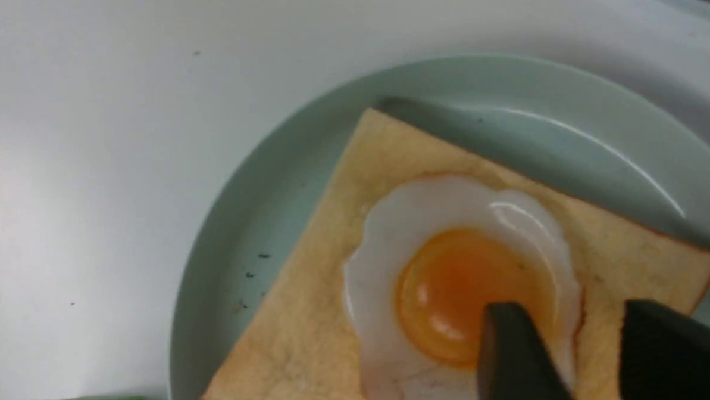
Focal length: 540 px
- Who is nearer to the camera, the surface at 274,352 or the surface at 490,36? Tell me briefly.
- The surface at 274,352, by the look of it.
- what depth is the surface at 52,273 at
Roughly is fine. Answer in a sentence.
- The surface at 52,273 sits about 243 mm away.
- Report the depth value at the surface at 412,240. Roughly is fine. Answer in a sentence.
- It's roughly 161 mm from the lens.
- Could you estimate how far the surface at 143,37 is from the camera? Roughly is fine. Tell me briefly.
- 256 mm or so.
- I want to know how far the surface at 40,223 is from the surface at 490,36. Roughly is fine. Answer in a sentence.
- It comes to 214 mm.
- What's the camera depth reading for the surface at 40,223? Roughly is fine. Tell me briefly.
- Approximately 252 mm.
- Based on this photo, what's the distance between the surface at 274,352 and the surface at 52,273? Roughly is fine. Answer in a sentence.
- I'd say 134 mm.
